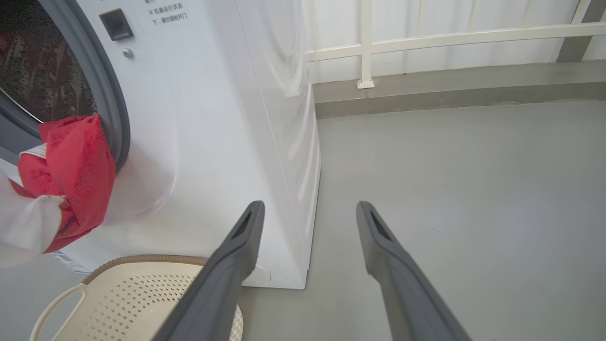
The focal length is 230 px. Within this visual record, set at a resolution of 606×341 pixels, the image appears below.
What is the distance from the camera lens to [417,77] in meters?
1.00

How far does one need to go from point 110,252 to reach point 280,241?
0.35m

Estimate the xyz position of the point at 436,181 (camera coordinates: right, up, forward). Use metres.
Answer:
(0.352, -0.030, 0.608)

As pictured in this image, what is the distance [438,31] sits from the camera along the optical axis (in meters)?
0.91

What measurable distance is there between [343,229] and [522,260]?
0.34 metres

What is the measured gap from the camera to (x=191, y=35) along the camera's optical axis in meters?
0.17

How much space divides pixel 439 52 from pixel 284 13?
0.97 metres

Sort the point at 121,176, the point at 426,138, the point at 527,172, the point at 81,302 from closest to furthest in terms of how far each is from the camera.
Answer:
the point at 121,176 → the point at 81,302 → the point at 527,172 → the point at 426,138

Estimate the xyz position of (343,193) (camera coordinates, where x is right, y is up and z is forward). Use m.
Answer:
(0.110, -0.064, 0.635)

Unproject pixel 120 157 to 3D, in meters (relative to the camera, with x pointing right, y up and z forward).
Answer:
(-0.228, 0.016, 0.285)

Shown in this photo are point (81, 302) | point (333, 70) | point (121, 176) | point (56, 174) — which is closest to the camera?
point (56, 174)

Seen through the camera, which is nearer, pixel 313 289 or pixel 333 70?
pixel 313 289

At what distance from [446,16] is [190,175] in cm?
109.4

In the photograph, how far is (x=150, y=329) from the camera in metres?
0.43

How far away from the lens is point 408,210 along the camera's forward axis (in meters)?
0.55

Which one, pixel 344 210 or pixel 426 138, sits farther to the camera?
pixel 426 138

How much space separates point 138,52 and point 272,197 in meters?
0.19

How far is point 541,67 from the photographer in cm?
89.6

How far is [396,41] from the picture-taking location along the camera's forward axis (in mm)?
882

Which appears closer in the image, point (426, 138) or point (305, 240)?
point (305, 240)

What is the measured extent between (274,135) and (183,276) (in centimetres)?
32.3

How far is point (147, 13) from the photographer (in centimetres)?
16.3

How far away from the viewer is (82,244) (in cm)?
42.4
